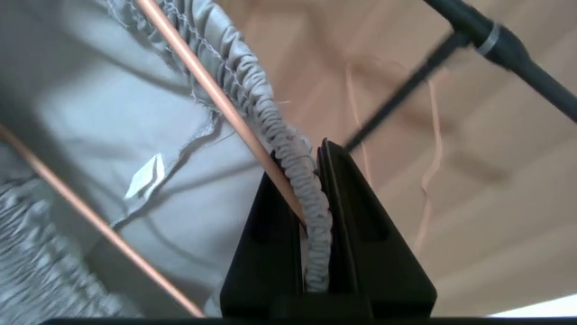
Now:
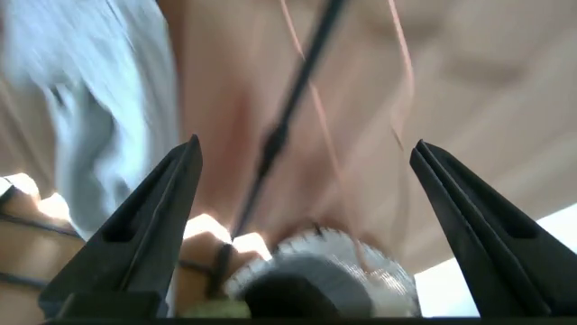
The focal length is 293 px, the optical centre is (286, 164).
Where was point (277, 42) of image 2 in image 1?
[328, 99]
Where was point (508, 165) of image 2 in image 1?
[487, 245]
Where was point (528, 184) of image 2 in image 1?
[501, 266]
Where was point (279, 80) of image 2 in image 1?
[320, 127]
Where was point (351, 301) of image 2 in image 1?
out of view
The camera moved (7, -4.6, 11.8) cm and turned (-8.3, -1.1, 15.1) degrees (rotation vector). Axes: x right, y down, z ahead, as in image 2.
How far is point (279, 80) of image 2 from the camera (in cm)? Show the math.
Match in image 1: (320, 127)
Lens distortion: small
With the camera's turn undone = (320, 127) rotated by (8.3, 1.1, -15.1) degrees = (310, 74)
Shift in x = 310 - 279 = 31 px
Pixels from centre = 310 - 286 = 24 px
Depth = (focal length * move right - pixels from centre * move ahead) / shift = (293 * 7 - 24 * 11.8) / 31 = (2051 - 283.2) / 31 = 1767.8 / 31 = 57.0 cm
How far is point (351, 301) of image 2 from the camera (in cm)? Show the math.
Match in image 1: out of view, so can't triangulate
Estimated depth: about 93.1 cm
